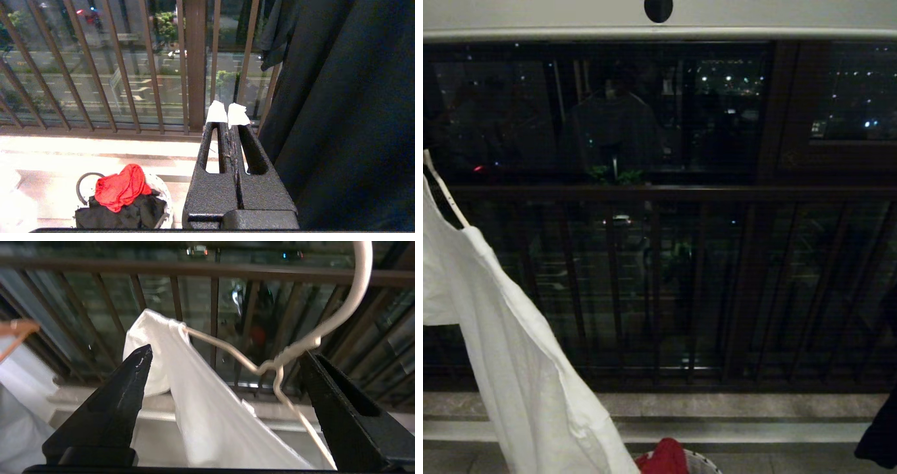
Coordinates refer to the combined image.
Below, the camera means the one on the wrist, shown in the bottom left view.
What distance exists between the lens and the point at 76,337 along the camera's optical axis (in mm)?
1010

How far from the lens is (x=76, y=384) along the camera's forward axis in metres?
1.23

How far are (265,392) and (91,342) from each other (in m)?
0.95

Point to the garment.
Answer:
(201, 409)

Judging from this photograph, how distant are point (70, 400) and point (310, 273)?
1.31 m

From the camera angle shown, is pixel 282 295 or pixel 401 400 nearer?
pixel 282 295

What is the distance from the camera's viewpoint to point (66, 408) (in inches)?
49.87

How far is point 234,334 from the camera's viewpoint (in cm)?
88.9

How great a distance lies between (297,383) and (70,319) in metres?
1.14

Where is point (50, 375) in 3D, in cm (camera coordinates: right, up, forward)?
(-88.5, -8.6, 117.4)

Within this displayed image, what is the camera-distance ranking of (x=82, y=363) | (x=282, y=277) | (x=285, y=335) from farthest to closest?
(x=82, y=363), (x=285, y=335), (x=282, y=277)

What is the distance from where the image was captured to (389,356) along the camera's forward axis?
881mm

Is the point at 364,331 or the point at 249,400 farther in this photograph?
the point at 249,400

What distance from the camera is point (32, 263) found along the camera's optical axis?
0.60 m

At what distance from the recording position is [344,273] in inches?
23.23

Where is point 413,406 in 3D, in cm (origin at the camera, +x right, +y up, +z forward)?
(109.9, -25.3, 111.1)

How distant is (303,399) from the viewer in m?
1.16

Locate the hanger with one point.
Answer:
[292, 351]

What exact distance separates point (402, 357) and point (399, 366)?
6.7 centimetres
